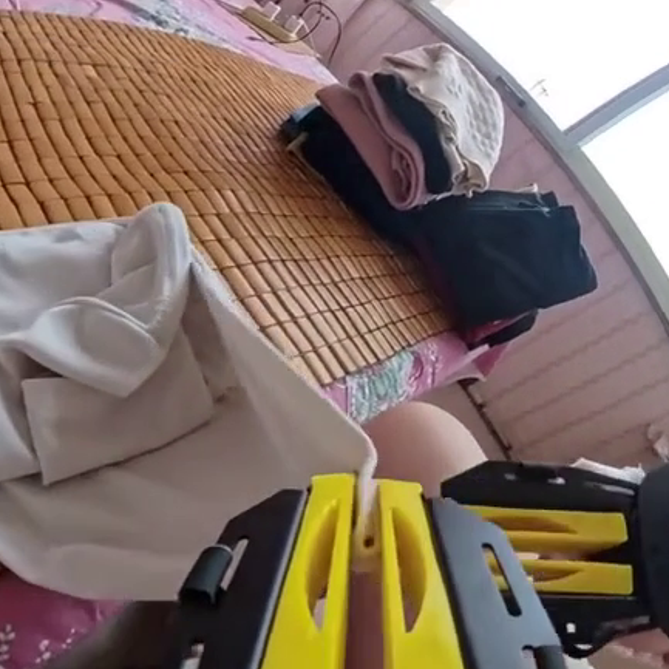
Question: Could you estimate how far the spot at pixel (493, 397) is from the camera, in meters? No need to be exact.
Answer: 2.30

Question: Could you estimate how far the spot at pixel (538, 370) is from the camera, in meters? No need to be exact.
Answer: 2.13

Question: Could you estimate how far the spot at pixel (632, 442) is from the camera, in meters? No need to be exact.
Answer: 1.86

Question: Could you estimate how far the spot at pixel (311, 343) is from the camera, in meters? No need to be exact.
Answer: 0.57

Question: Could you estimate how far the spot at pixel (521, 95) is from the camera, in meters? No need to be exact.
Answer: 2.06

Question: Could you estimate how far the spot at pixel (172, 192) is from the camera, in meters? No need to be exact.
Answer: 0.58

